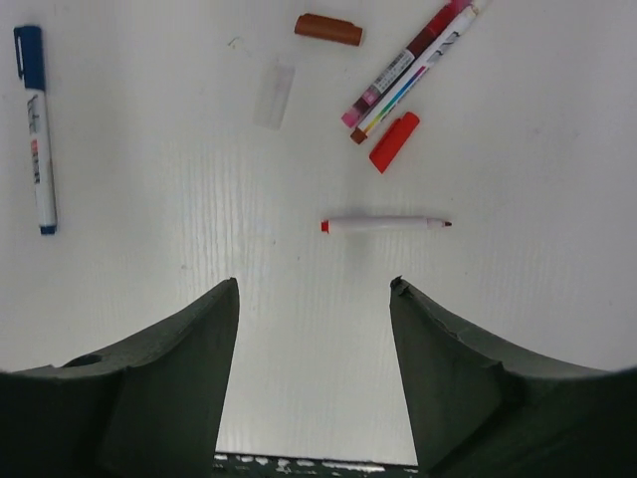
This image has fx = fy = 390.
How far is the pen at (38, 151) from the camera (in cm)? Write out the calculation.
True span ~ 13.8 cm
Endpoints: (26, 25), (47, 234)
Apparent span = sqrt((47 - 26)**2 + (234 - 25)**2) = 210 px
Depth = focal length * true span / apparent span = 390 * 13.8 / 210 = 25.6 cm
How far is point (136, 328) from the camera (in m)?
0.29
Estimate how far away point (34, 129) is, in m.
0.26
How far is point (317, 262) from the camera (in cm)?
27.6
